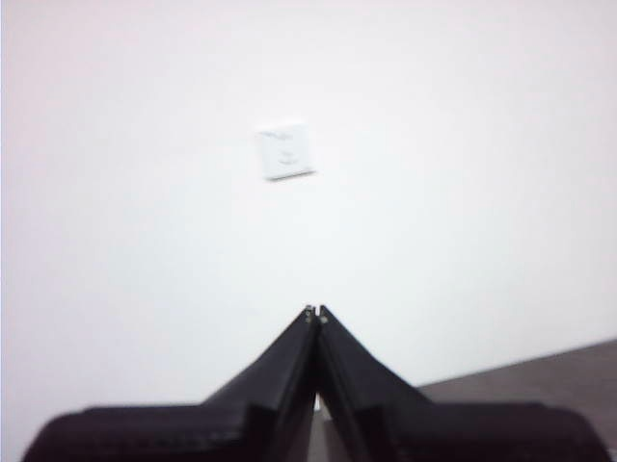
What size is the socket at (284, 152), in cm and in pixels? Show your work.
Real span ≈ 9.9 cm
Opposite edges: (279, 125), (289, 178)
Span in pixels = sqrt((289 - 279)^2 + (178 - 125)^2) = 54 px
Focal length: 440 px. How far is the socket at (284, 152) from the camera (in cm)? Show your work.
Depth = focal length * real span / span in pixels = 440 * 9.9 / 54 = 80.7 cm
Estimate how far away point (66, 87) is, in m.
0.761
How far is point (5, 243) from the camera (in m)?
0.782
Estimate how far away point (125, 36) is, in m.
0.761
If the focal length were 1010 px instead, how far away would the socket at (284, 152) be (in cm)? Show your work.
Depth = focal length * real span / span in pixels = 1010 * 9.9 / 54 = 185.2 cm
